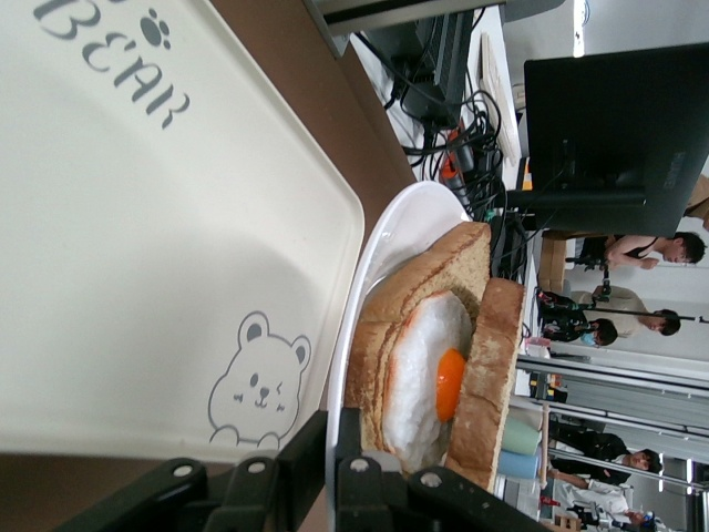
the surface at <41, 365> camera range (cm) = 20.1
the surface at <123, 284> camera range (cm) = 23.5
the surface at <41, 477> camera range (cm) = 20.5
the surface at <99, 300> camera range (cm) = 22.4
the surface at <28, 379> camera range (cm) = 19.6
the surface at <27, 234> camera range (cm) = 19.3
